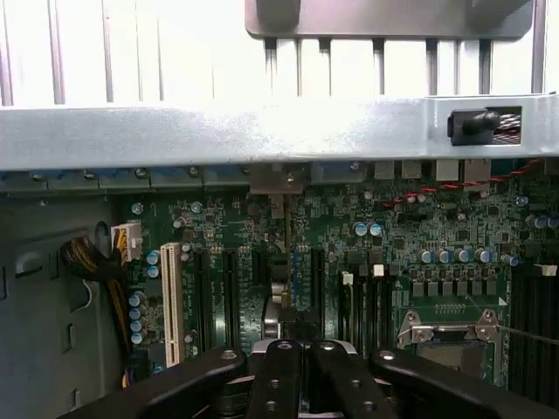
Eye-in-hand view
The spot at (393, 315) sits 24.6 cm from the camera.
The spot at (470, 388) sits 8.4 cm from the camera.
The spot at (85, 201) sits 20.7 cm from the camera.
